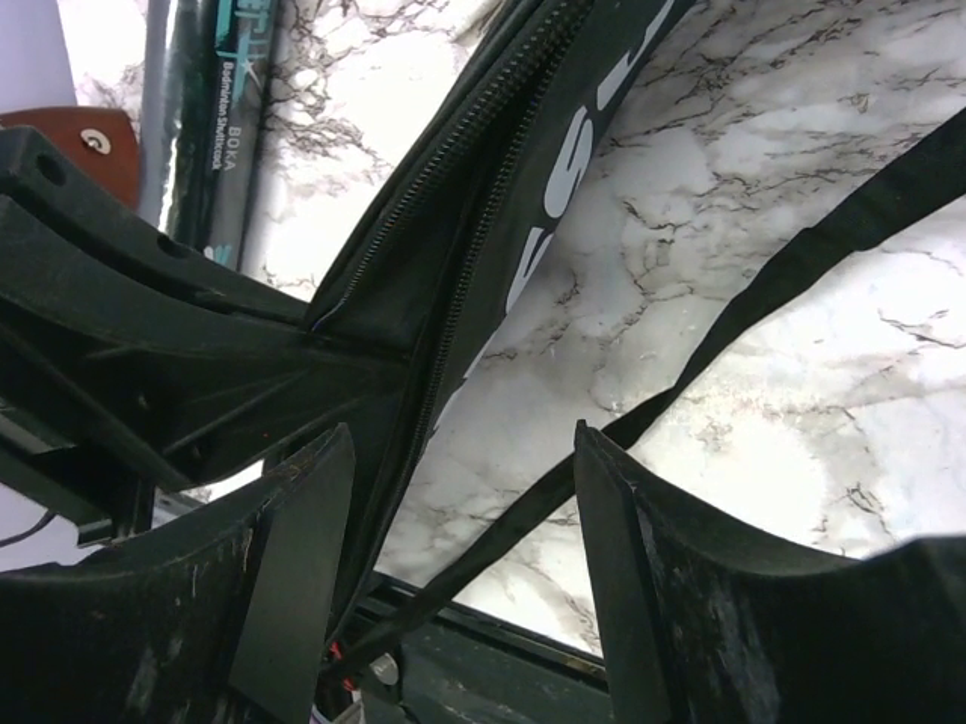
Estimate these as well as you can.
Keeping the strap at (924, 180) where it is, which way must the zipper at (559, 29) be moved to reach it, right or left? -> right
relative to the camera, is the strap at (924, 180) farther or closer than the zipper at (559, 29)? -> farther
